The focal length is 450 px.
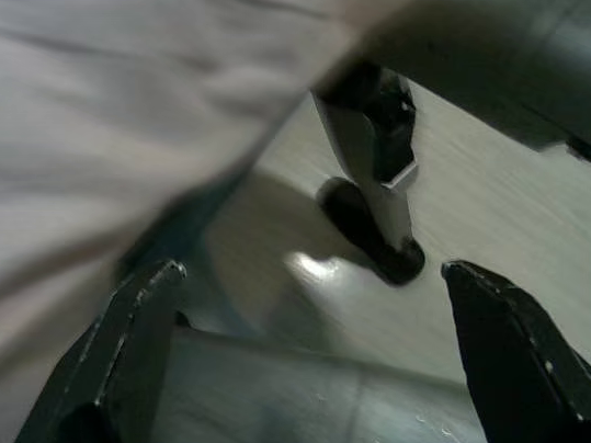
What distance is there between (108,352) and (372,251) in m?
0.633

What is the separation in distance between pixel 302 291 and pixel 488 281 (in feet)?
1.863

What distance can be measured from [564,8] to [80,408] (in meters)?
0.261

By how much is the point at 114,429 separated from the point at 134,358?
12 mm

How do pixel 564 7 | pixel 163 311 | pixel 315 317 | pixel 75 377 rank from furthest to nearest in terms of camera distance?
pixel 315 317 > pixel 564 7 > pixel 163 311 > pixel 75 377

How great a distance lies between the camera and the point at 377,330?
2.148 ft

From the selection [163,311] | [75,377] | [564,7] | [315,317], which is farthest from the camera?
[315,317]

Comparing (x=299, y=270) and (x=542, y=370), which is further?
(x=299, y=270)

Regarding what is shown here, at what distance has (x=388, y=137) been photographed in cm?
42.7

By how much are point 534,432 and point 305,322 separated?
0.579 m

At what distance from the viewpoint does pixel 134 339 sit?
77 millimetres

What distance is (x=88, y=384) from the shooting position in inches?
2.63

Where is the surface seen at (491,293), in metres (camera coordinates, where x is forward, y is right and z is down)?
(0.091, 0.040, 0.015)

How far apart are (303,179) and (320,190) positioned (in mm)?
34

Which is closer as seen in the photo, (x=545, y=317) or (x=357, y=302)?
(x=545, y=317)

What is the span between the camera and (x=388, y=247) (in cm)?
68.2

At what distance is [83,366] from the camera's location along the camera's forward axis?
0.228 ft

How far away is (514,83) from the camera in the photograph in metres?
0.239

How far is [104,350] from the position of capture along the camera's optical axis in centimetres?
7.2

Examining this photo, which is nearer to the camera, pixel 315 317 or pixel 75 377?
pixel 75 377

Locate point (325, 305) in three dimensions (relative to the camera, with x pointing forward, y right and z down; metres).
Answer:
(0.653, 0.043, 0.123)

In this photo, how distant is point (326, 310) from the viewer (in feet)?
2.134

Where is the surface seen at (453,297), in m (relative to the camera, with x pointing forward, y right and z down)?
(0.108, 0.038, 0.018)
